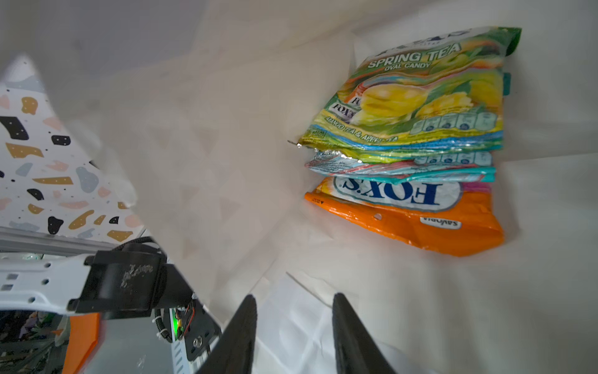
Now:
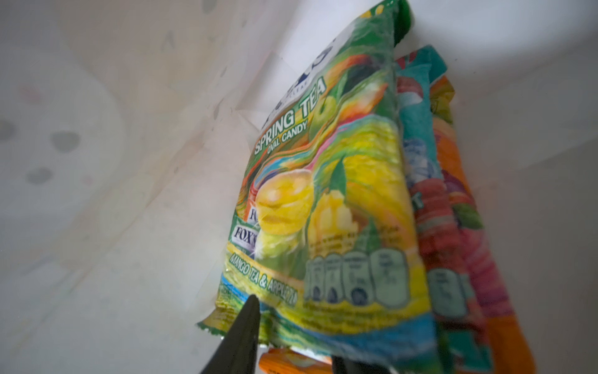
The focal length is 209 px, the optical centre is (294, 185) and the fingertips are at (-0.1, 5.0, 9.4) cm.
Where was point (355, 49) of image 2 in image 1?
[489, 39]
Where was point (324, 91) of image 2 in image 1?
[458, 50]
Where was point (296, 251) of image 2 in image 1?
[396, 124]
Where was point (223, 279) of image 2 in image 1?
[318, 126]
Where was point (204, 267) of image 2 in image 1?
[300, 117]
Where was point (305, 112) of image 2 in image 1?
[431, 58]
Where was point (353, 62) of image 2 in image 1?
[487, 44]
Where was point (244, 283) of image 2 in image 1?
[339, 132]
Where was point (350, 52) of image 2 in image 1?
[485, 39]
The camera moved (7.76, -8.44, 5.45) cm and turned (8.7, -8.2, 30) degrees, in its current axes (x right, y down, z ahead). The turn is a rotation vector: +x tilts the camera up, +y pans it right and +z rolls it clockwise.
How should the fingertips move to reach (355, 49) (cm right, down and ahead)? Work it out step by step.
Match in image 1: (489, 39)
Lens distortion: small, but non-square pixels can throw off triangulation
Depth by eye: about 9.5 cm
Right of the camera: about 2.7 cm
Down from the camera: about -5.8 cm
From the fingertips = (right, down, depth) - fingertips = (2.7, -5.8, 9.5) - (-0.1, 5.0, 9.4) = (2.8, -10.8, 0.1) cm
Is that point where the fingertips would close? no
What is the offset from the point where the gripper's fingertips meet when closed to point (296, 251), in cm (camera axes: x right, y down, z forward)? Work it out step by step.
Match in image 1: (396, 124)
Lens distortion: small
Corrected for the turn = (396, 124) rotated by (-8.7, 8.2, -30) degrees = (390, 102)
Parallax in y = 102 - 251 = -149 px
Pixels from centre = 102 - 185 = -83 px
Depth = (focal length * move down - pixels from centre * move ahead) / parallax = (209 * (-8.44) - (-83) * 5.45) / (-149) = (-1763.96 - (-452.35)) / (-149) = -1311.61 / (-149) = 8.8 cm
Right of the camera: about 0.1 cm
Down from the camera: about 2.6 cm
From the fingertips = (right, down, depth) - fingertips = (0.1, 2.6, 8.8) - (-0.1, 5.0, 9.4) = (0.2, -2.4, -0.6) cm
Is that point where the fingertips would close? no
